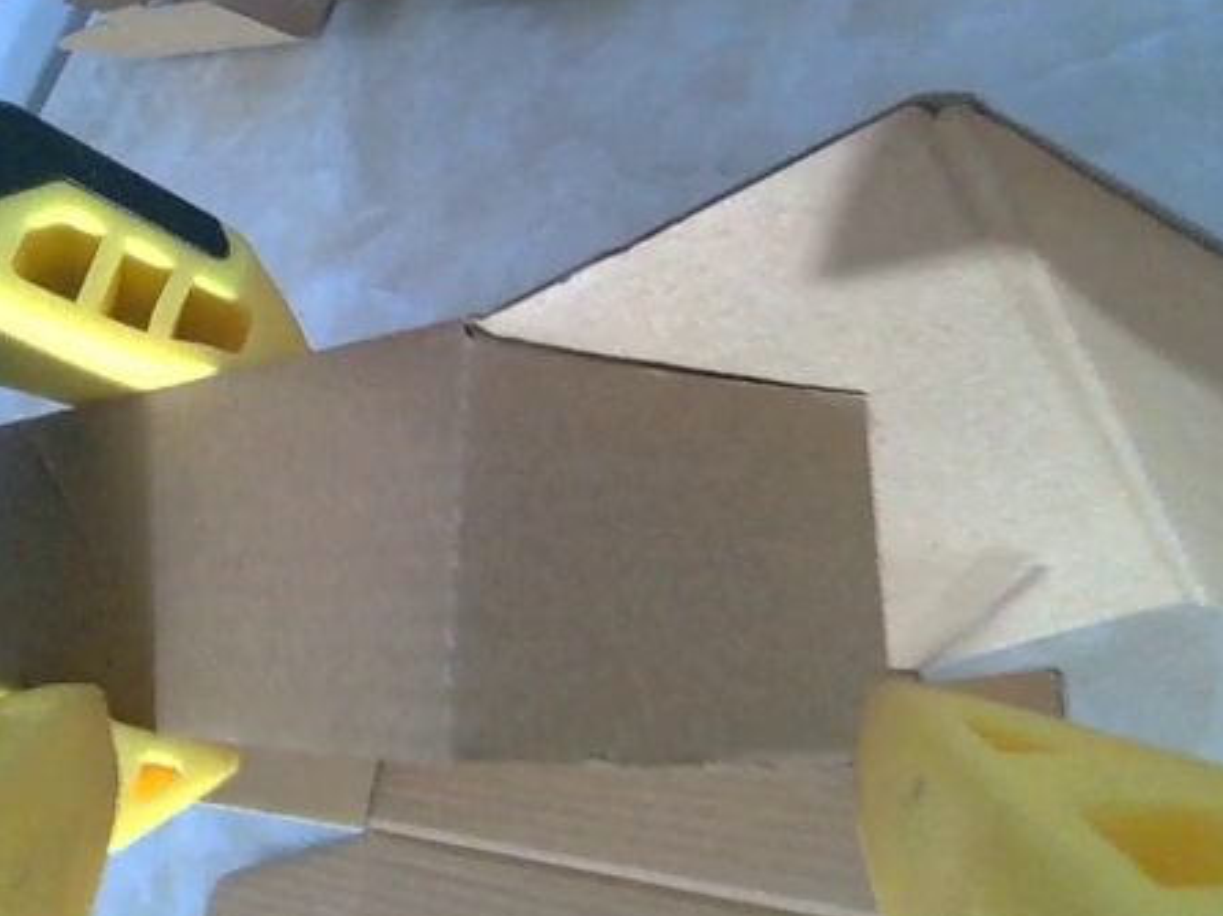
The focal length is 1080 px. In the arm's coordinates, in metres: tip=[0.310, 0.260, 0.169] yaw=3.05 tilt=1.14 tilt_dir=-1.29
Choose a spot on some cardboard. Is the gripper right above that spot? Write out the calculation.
Cardboard: at (445, 541)
Going straight down, the gripper lands at: (644, 779)
Offset right in the picture ≈ -0.012 m
Offset up in the picture ≈ 0.023 m
Picture right, in the arm's axes = (cos(yaw), sin(yaw)) = (cos(3.05), sin(3.05)) = (-0.996, 0.091)
Picture up, in the arm's axes = (-sin(yaw), cos(yaw)) = (-0.091, -0.996)
Move = offset right * picture right + offset up * picture up = -0.012 * (-0.996, 0.091) + 0.023 * (-0.091, -0.996) = (0.010, -0.024) m
New position = tip + move = (0.310, 0.260) + (0.010, -0.024) = (0.320, 0.236) m
Distance to move = sqrt(0.010^2 + (-0.024)^2) = 0.026 m
Lined up (within 0.02 m)? 0.026 >= 0.02, so no
